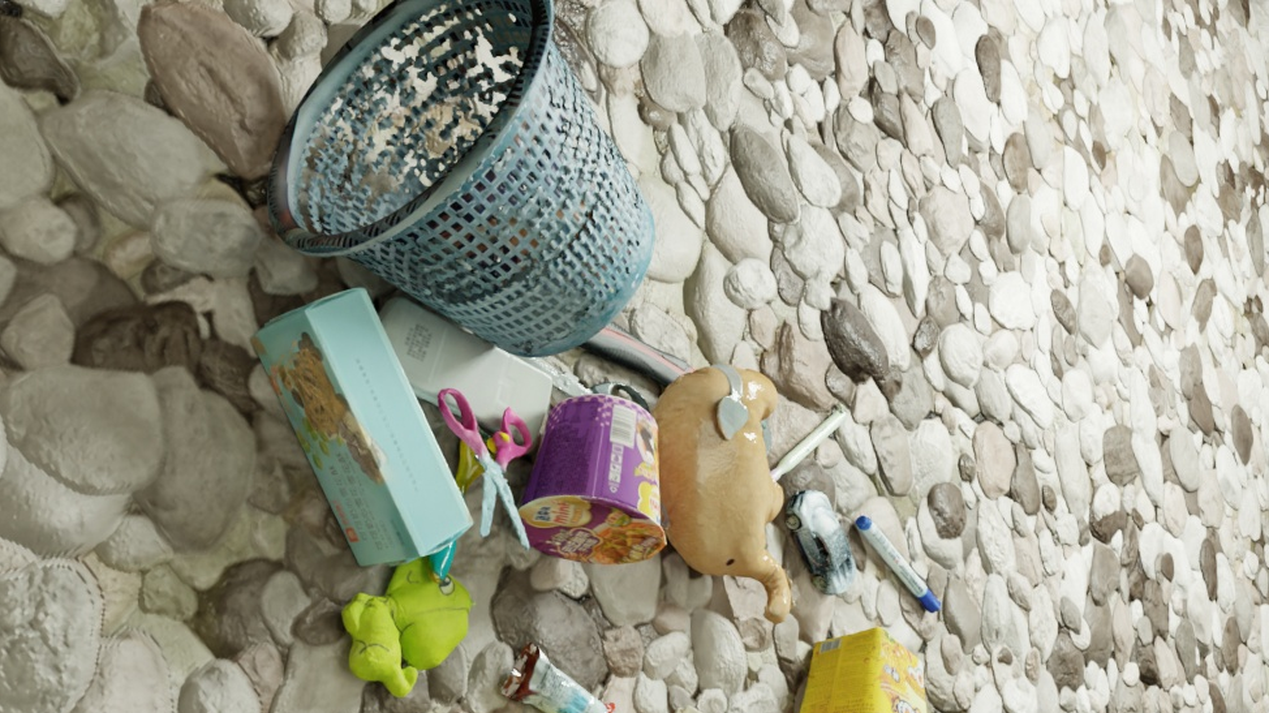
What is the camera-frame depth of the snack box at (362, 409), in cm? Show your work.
Edges: (304, 305), (423, 556)
Real size across the line of sight ~ 17.9 cm
Apparent size = sqrt((423 - 304)**2 + (556 - 305)**2) = 278 px
Focal length ~ 1200 px
Depth = focal length * real size / apparent size = 1200 * 17.9 / 278 = 77.3 cm
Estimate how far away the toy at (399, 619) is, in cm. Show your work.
Edges: (352, 673), (456, 579)
Real size across the line of sight ~ 9.4 cm
Apparent size = sqrt((456 - 352)**2 + (673 - 579)**2) = 140 px
Depth = focal length * real size / apparent size = 1200 * 9.4 / 140 = 80.6 cm
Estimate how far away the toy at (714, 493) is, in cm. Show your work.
Edges: (753, 370), (771, 622)
Real size across the line of sight ~ 21.0 cm
Apparent size = sqrt((771 - 753)**2 + (622 - 370)**2) = 253 px
Depth = focal length * real size / apparent size = 1200 * 21.0 / 253 = 99.6 cm
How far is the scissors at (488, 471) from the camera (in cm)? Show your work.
Edges: (447, 387), (488, 535)
Real size across the line of sight ~ 10.5 cm
Apparent size = sqrt((488 - 447)**2 + (535 - 387)**2) = 154 px
Depth = focal length * real size / apparent size = 1200 * 10.5 / 154 = 81.8 cm
